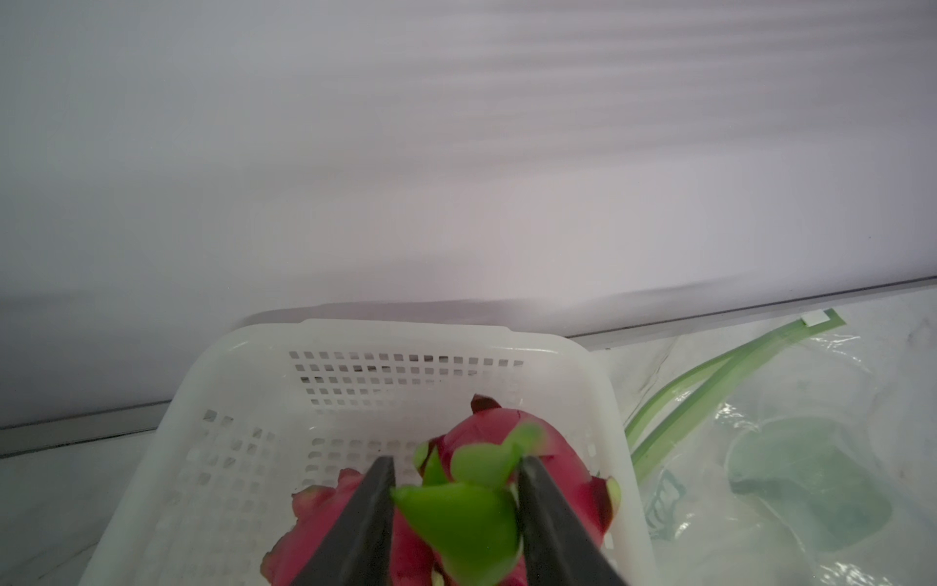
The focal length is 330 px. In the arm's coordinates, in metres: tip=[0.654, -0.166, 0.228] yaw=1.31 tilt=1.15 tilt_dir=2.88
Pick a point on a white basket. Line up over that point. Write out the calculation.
White basket: pixel (317, 395)
Where the gripper would land: (461, 475)
Gap right in the image ~ -0.110 m
Gap up in the image ~ 0.080 m
Image right, in the arm's axes = (cos(yaw), sin(yaw)) = (cos(1.31), sin(1.31)) = (0.258, 0.966)
Image up, in the arm's axes = (-sin(yaw), cos(yaw)) = (-0.966, 0.258)
Move = gap right * image right + gap up * image up = -0.110 * (0.258, 0.966) + 0.080 * (-0.966, 0.258) = (-0.106, -0.086) m
Target = tip + move = (0.654, -0.166) + (-0.106, -0.086) = (0.548, -0.252) m
Distance to move = sqrt((-0.106)**2 + (-0.086)**2) = 0.136 m
Lined up before the move (within 0.02 m)? 0.136 >= 0.02, so no
